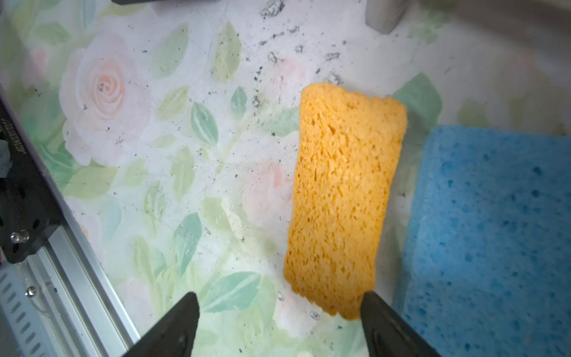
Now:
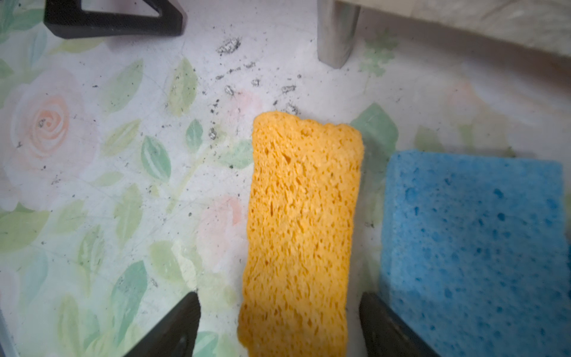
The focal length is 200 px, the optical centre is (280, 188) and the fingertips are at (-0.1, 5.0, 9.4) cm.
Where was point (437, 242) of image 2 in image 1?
[466, 213]
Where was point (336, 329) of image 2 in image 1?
[365, 276]
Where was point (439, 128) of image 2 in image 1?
[487, 101]
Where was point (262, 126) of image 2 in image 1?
[310, 97]
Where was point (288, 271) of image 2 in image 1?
[327, 228]
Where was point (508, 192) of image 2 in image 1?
[548, 170]
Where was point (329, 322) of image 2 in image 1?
[360, 269]
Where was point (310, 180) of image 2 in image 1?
[352, 151]
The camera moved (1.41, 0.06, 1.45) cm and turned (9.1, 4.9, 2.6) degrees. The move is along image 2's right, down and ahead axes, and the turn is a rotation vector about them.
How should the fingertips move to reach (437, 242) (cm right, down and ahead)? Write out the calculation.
In image 1: (466, 213)
Lens distortion: small
Corrected for the turn = (466, 213) rotated by (-9.1, -4.9, -2.6) degrees = (443, 235)
Disparity in y = 235 - 242 = -7 px, too small to triangulate
Depth ≈ 10.0 cm
Right of the camera ≈ 7.9 cm
Down from the camera ≈ 2.5 cm
From the fingertips = (right, down, depth) - fingertips = (7.9, 2.5, 10.0) - (-0.1, 5.0, 9.4) = (8.0, -2.5, 0.6) cm
Between the fingers? no
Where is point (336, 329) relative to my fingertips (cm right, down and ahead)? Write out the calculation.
In image 1: (365, 276)
Lens distortion: small
Corrected for the turn = (365, 276) rotated by (-9.1, -4.9, -2.6) degrees = (356, 309)
Disparity in x = 356 - 336 = 20 px
Pixels from centre = 356 - 280 = 76 px
Depth = (focal length * move right - pixels from centre * move ahead) / disparity = (200 * 1.41 - 76 * 1.45) / 20 = (282 - 110.2) / 20 = 171.8 / 20 = 8.6 cm
Right of the camera ≈ 2.4 cm
Down from the camera ≈ 5.7 cm
From the fingertips = (right, down, depth) - fingertips = (2.4, 5.7, 8.6) - (-0.1, 5.0, 9.4) = (2.5, 0.7, -0.8) cm
Between the fingers? maybe
